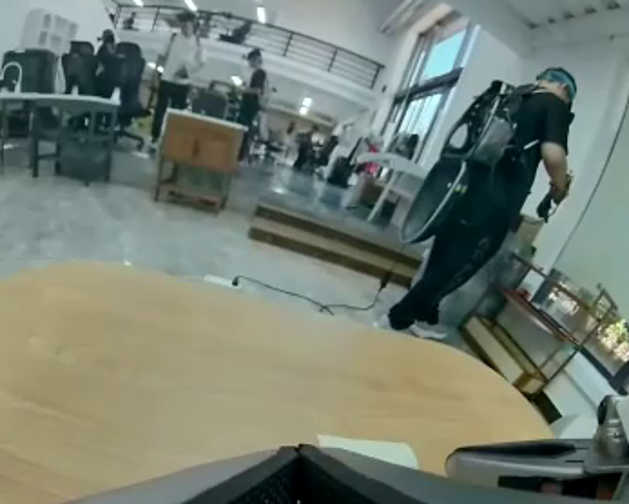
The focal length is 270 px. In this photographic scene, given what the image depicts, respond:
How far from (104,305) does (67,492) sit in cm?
23.1

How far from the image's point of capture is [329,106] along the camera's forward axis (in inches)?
203.88

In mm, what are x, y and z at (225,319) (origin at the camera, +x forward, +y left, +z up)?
(351, 121, -90)

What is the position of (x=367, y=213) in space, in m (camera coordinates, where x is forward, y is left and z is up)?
(3.581, -0.674, 0.509)

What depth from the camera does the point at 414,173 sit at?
276.0 centimetres

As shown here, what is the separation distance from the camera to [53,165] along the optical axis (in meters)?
2.10

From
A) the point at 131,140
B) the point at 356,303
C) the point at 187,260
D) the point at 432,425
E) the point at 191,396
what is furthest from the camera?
the point at 131,140

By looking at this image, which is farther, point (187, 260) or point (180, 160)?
point (180, 160)

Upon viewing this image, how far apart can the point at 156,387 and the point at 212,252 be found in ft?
4.73

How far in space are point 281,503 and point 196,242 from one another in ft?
5.72

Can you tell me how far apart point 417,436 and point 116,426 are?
324 millimetres

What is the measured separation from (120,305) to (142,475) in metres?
0.22

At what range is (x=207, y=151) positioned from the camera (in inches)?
80.23

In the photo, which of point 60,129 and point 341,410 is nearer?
point 341,410

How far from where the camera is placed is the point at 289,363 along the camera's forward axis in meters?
0.32

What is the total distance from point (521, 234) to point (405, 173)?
1.41 metres

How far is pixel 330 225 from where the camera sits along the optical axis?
241.6 centimetres

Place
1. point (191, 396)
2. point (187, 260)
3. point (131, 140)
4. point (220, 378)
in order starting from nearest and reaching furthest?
point (191, 396) → point (220, 378) → point (187, 260) → point (131, 140)

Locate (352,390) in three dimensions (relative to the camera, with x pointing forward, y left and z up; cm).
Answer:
(31.0, -5.0, -17.0)

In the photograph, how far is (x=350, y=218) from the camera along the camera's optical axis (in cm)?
285.1

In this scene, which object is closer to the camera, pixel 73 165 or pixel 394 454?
pixel 394 454

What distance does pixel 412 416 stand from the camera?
11.93 inches

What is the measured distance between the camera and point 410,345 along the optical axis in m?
0.47
